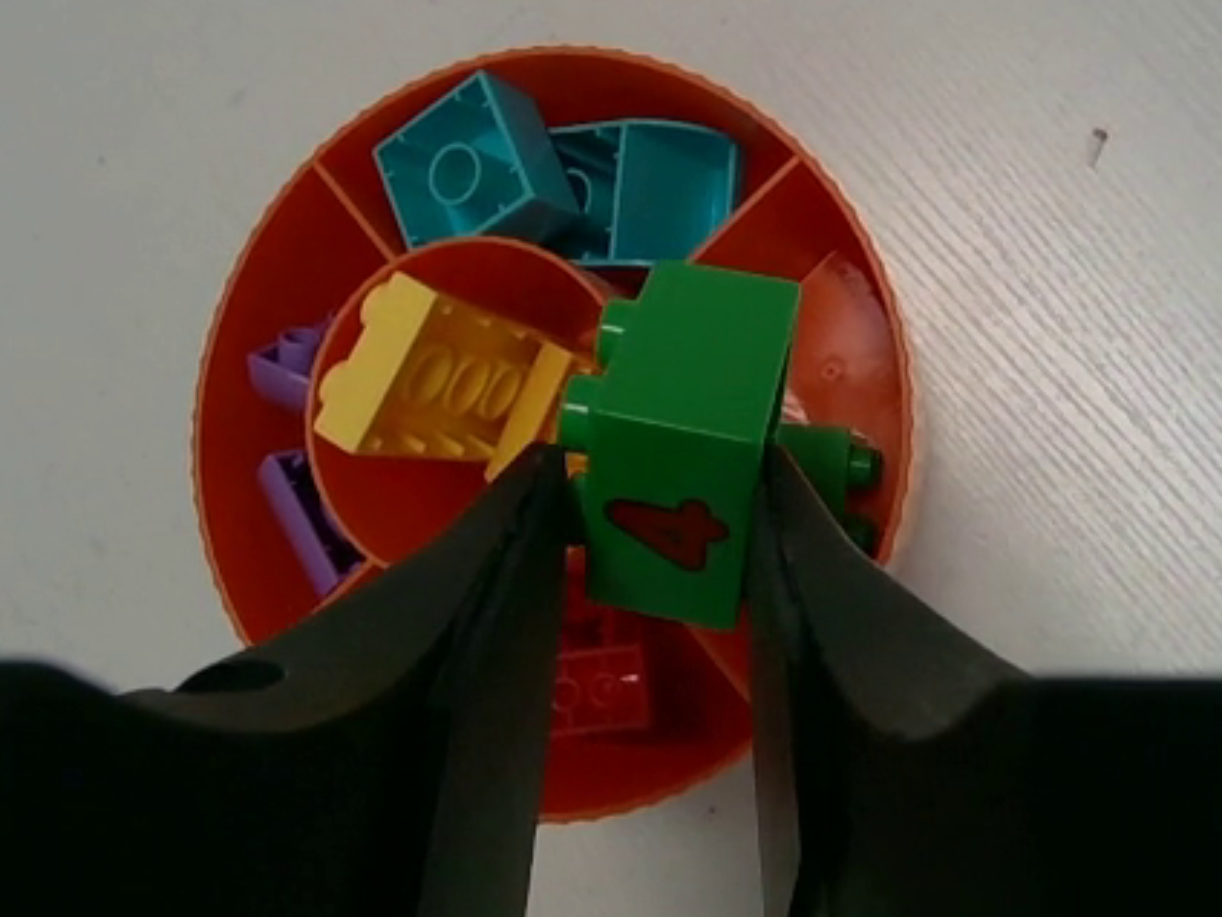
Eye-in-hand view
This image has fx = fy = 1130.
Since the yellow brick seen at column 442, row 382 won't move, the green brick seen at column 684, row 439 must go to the left in the image to meet it.
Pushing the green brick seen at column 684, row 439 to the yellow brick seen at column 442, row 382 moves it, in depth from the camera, farther
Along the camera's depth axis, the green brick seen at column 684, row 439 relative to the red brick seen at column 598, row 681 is closer.
